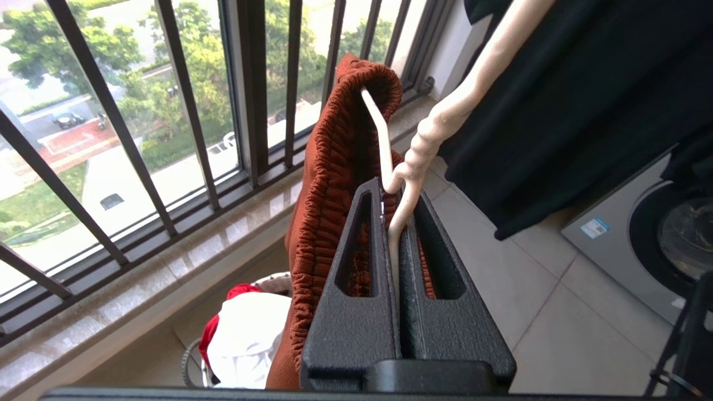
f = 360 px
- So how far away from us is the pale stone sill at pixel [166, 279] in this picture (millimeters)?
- 793 mm
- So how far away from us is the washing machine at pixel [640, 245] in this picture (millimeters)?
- 1276 mm
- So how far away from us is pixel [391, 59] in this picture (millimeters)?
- 1146 mm
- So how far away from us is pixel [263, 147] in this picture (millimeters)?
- 863 mm
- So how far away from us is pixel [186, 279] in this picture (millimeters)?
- 818 mm
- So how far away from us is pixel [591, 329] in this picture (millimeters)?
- 1348 mm
